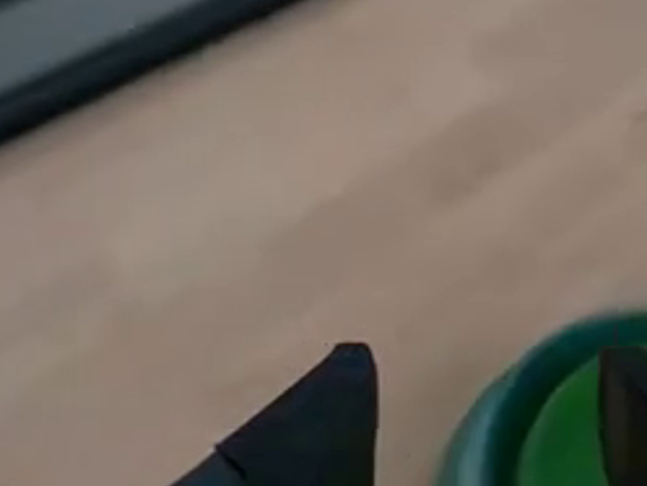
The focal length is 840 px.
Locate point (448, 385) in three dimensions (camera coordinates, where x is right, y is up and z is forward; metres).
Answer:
(0.058, -0.065, 0.381)

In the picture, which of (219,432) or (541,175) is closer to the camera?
(219,432)

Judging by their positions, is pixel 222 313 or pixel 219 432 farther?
pixel 222 313

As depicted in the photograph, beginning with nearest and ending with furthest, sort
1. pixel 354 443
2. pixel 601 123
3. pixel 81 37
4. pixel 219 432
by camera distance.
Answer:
1. pixel 354 443
2. pixel 219 432
3. pixel 601 123
4. pixel 81 37

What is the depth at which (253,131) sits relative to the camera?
464 millimetres

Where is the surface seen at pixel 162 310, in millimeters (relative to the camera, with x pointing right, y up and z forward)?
(-74, -32, 404)

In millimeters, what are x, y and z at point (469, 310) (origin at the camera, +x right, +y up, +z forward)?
(71, -33, 404)

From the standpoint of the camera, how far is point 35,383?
383 millimetres

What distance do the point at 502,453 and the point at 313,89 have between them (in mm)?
270

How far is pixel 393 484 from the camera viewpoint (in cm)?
35.6

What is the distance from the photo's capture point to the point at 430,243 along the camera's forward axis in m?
0.425

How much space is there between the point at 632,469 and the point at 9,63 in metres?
1.563

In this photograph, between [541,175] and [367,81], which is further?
[367,81]

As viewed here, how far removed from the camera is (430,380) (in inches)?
15.09

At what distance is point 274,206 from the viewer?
17.19 inches

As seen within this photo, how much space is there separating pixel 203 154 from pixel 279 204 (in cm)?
5.1

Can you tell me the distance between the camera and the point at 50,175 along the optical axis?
1.464 feet

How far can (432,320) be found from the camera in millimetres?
400

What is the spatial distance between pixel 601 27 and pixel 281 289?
276 mm

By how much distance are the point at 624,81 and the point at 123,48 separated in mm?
291

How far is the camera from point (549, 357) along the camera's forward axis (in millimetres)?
289

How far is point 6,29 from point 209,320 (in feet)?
4.342

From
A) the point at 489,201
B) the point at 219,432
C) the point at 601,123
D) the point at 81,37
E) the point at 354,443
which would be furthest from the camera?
the point at 81,37
